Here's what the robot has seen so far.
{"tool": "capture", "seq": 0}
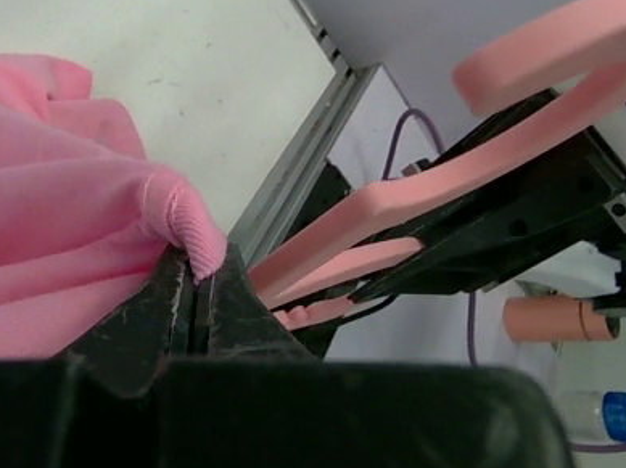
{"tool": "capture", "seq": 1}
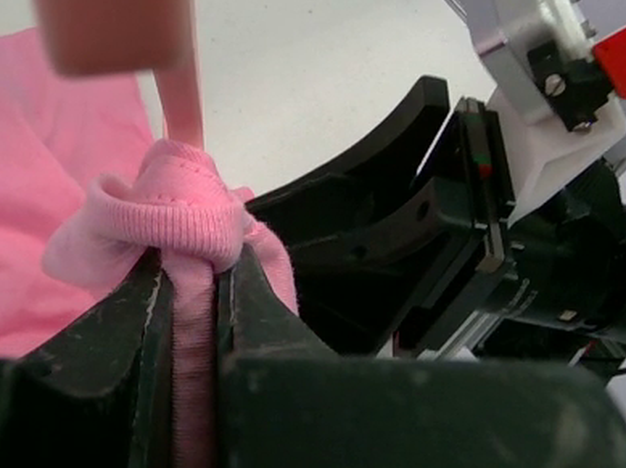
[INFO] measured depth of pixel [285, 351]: 0.084m
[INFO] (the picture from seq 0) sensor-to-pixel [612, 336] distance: 0.879m
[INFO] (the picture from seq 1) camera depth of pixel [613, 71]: 0.184m
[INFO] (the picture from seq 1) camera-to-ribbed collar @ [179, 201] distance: 0.114m
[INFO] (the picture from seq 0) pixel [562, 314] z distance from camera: 0.911m
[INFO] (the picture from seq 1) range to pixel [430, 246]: 0.224m
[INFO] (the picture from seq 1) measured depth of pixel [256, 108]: 0.582m
